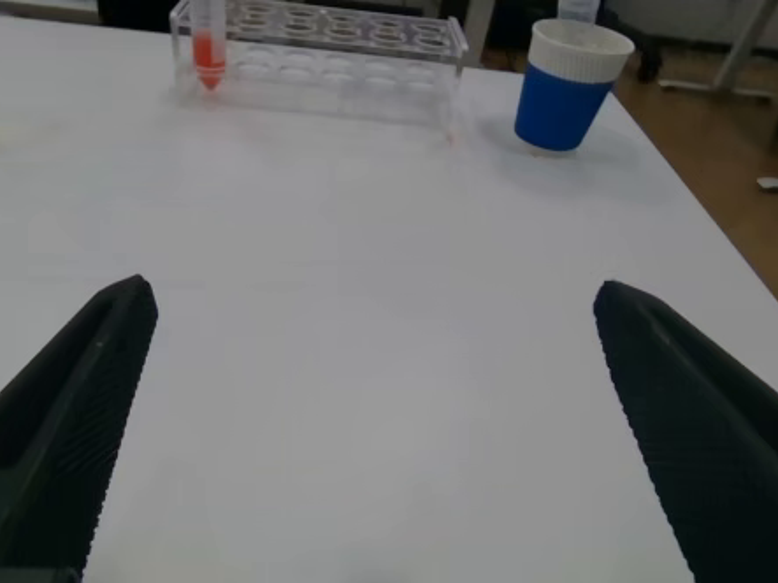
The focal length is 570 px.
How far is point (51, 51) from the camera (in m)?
0.56
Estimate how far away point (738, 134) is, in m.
2.42
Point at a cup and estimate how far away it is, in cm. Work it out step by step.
Location: (576, 51)
Edge pixels: (525, 78), (606, 93)
Size in pixels = √((606 - 525)² + (93 - 78)²) = 82 px
Physical size ≈ 6.4 cm
Distance from the camera = focal length · physical size / size in pixels = 570 · 6.4 / 82 = 44.5 cm
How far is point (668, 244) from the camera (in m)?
0.41
